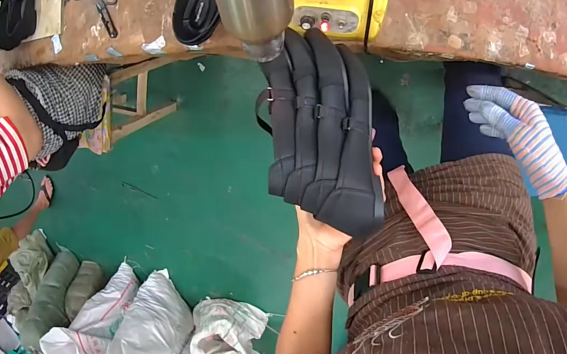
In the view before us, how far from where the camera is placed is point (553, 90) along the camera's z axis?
3.338 feet

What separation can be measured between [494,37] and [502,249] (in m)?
0.371

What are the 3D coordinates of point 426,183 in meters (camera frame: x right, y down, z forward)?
(0.233, 0.010, 0.515)

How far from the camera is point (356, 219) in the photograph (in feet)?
1.134

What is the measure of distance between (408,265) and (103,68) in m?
0.886

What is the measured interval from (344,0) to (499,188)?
1.234ft

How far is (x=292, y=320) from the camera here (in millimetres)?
387

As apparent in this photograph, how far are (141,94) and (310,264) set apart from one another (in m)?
0.978

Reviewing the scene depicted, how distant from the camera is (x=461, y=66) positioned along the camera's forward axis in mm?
699

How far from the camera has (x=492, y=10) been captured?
1.455ft

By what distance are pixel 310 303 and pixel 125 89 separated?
56.07 inches

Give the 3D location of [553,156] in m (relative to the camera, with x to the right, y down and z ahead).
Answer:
(0.272, -0.021, 0.260)

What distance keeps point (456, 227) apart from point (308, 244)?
19.4 centimetres

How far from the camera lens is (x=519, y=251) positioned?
14.18 inches

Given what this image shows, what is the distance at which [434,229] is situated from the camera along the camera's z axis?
1.261 feet

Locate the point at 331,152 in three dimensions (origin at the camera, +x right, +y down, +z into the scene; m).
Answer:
(0.049, -0.025, 0.340)

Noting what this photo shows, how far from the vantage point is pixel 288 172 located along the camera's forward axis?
0.337 metres

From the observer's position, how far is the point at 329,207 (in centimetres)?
34.3
